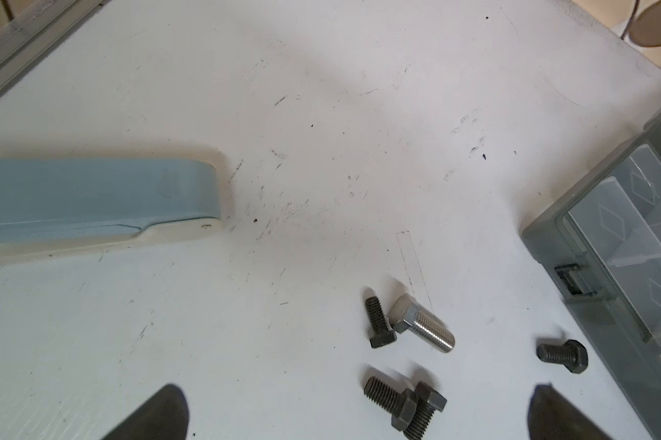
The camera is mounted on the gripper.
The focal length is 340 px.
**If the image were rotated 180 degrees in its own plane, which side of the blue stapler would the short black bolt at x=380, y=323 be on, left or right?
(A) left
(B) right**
(A)

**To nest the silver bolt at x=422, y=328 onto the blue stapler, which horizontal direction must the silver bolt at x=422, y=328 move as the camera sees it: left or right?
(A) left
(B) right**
(A)

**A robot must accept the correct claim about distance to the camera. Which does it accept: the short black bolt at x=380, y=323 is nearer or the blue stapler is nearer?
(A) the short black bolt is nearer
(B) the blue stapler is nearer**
(B)

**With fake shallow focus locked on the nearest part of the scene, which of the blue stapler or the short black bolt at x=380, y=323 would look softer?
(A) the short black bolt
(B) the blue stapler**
(A)

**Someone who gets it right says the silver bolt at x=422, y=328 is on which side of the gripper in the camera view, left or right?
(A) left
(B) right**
(B)

